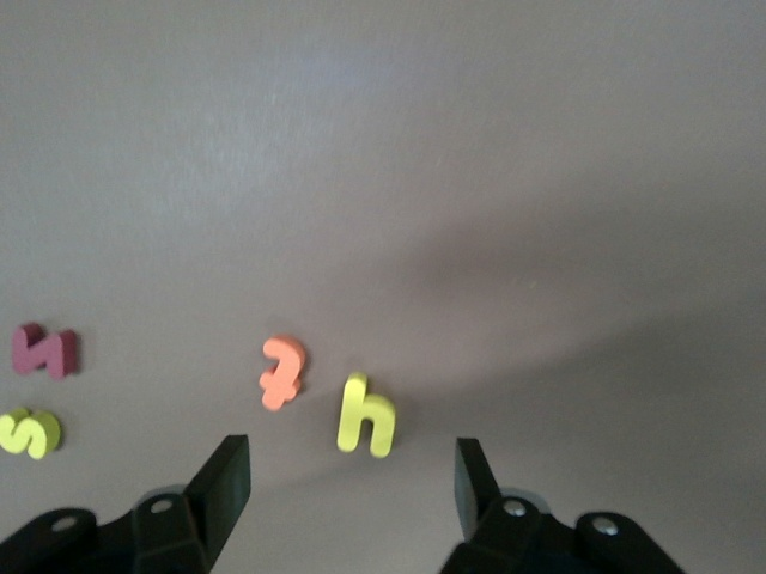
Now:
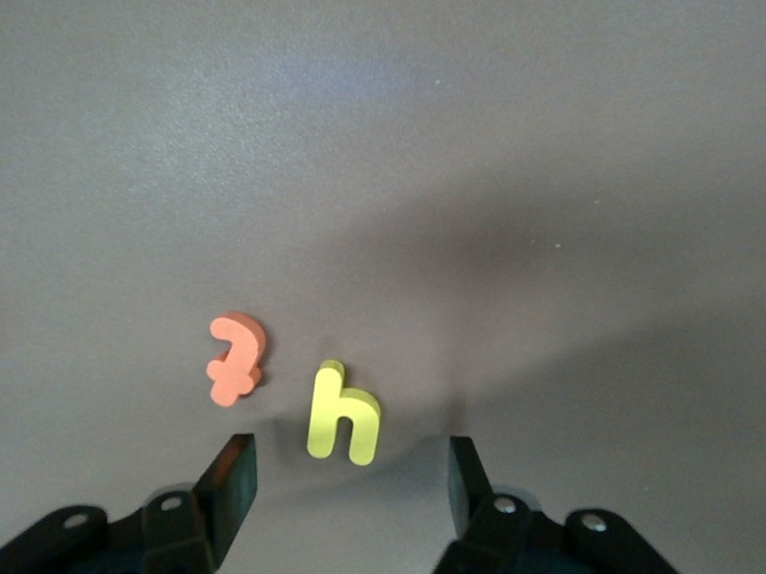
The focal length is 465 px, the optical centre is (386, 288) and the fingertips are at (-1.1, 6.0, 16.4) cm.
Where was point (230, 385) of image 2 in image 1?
[277, 393]
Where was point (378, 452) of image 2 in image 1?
[394, 447]
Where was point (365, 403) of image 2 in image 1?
[384, 407]
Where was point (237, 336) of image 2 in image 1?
[284, 354]
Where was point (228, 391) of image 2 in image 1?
[275, 398]
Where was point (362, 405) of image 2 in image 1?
[381, 409]
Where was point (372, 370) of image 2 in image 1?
[391, 379]
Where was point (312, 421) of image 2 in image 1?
[341, 422]
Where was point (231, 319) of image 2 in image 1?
[279, 341]
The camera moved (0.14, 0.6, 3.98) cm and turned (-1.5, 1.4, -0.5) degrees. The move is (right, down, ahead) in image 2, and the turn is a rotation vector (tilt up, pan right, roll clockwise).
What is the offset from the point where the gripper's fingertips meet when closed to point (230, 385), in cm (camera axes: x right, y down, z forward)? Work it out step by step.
Match in image 1: (277, 393)
Lens distortion: small
With the camera's turn undone = (277, 393) rotated by (1.5, -1.4, 0.5) degrees = (265, 380)
Disparity in x = 265 − 230 = 35 px
Pixels from centre = 265 − 386 = -121 px
Depth = (focal length × move right − pixels from centre × move ahead) / disparity = (465 × 0.14 − (-121) × 3.98) / 35 = (65.1 − (-481.58)) / 35 = 546.68 / 35 = 15.6 cm
Right of the camera = (x − centre x) × depth / focal length = (230 − 386) × 15.6 / 465 = -5.2 cm
Down from the camera = (y − centre y) × depth / focal length = (385 − 288) × 15.6 / 465 = 3.3 cm
Offset = (right, down, depth) − fingertips = (-5.2, 3.3, 15.6) − (-1.1, 6.0, 16.4) = (-4.1, -2.7, -0.8) cm
Between the fingers? no
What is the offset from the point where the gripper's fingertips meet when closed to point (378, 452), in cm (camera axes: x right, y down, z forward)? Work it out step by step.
Match in image 1: (394, 447)
Lens distortion: small
With the camera's turn undone = (394, 447) rotated by (1.5, -1.4, 0.5) degrees = (381, 434)
Disparity in y = 434 − 452 = -18 px
Pixels from centre = 434 − 288 = 146 px
Depth = (focal length × move down − pixels from centre × move ahead) / disparity = (465 × 0.6 − 146 × 3.98) / (-18) = (279 − 581.08) / (-18) = -302.08 / (-18) = 16.8 cm
Right of the camera = (x − centre x) × depth / focal length = (378 − 386) × 16.8 / 465 = -0.3 cm
Down from the camera = (y − centre y) × depth / focal length = (452 − 288) × 16.8 / 465 = 5.9 cm
Offset = (right, down, depth) − fingertips = (-0.3, 5.9, 16.8) − (-1.1, 6.0, 16.4) = (0.8, -0.1, 0.4) cm
Between the fingers? yes
